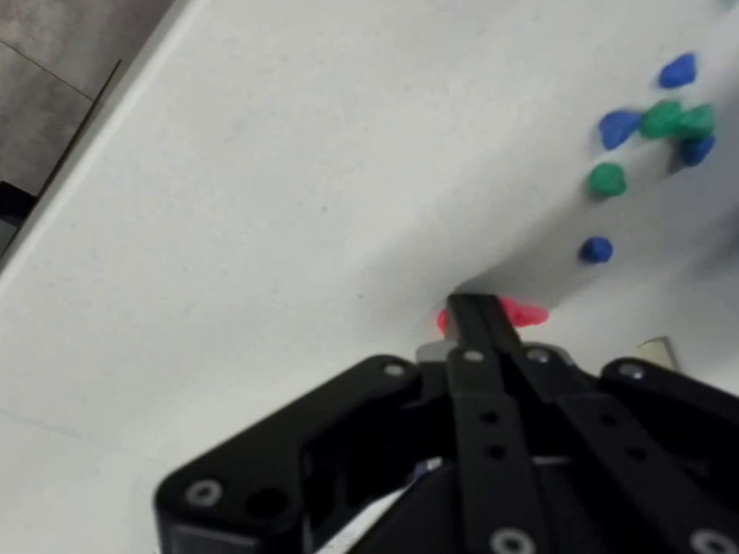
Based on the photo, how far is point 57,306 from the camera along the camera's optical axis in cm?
15.5

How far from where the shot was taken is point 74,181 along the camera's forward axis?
5.18 inches

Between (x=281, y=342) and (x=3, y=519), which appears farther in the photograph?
(x=3, y=519)

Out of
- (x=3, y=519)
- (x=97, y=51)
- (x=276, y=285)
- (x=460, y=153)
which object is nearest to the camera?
(x=460, y=153)

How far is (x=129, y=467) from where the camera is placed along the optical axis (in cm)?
20.8

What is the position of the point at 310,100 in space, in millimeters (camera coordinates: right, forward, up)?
(-13, 125, 39)

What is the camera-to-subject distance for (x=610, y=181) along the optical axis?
0.477ft

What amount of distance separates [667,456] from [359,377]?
0.057 metres

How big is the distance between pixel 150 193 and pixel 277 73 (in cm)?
4.3

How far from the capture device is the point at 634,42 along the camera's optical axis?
12.5 centimetres

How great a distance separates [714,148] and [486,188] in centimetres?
5.9

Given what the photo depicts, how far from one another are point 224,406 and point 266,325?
0.137 feet

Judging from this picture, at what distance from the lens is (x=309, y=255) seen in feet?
0.503

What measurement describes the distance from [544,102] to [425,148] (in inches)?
1.15

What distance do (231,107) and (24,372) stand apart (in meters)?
0.108

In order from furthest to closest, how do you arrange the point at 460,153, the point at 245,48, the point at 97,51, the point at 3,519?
1. the point at 97,51
2. the point at 3,519
3. the point at 460,153
4. the point at 245,48

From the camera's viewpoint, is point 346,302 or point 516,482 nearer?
point 516,482

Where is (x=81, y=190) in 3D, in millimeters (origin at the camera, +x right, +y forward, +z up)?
(-68, 133, 20)

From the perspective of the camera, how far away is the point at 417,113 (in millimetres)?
130

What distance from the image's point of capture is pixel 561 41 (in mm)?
123

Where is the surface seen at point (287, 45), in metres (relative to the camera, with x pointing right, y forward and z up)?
(-0.017, 0.117, 0.048)

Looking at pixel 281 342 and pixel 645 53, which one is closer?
pixel 645 53

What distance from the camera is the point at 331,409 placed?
0.107m
